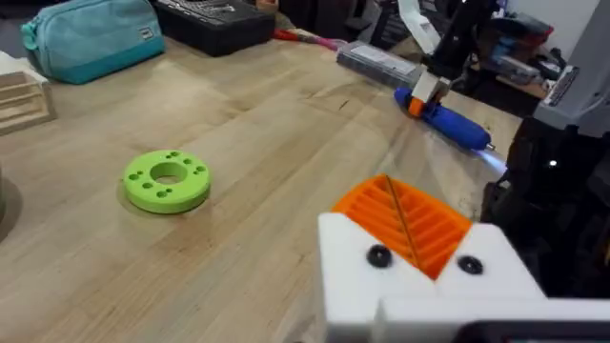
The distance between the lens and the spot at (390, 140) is 599 mm.
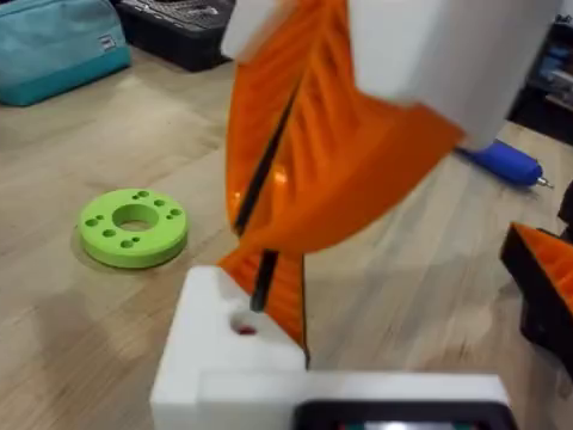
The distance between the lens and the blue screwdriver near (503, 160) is 624 mm.
